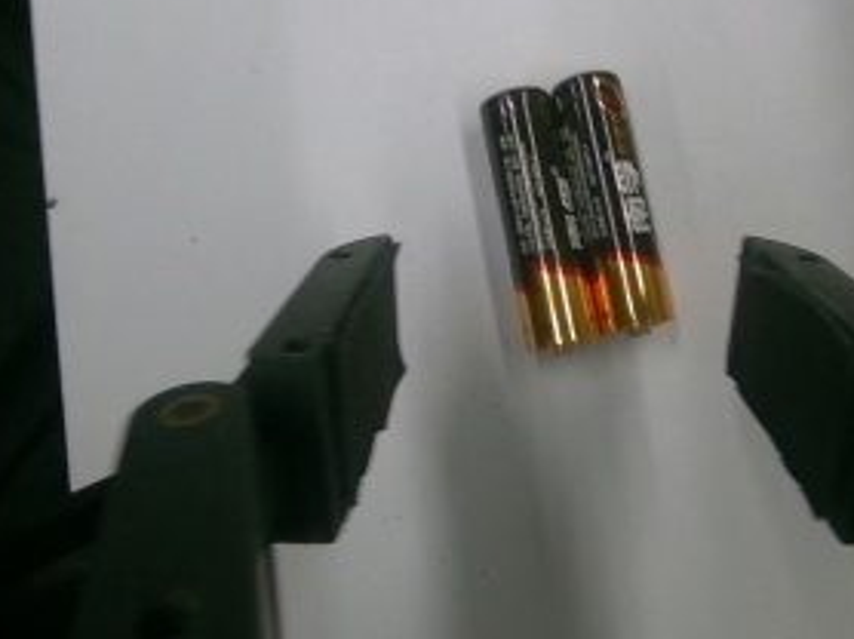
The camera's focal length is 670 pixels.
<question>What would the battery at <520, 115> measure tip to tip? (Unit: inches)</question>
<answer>1.9</answer>
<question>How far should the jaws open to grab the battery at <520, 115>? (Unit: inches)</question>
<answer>0.5</answer>
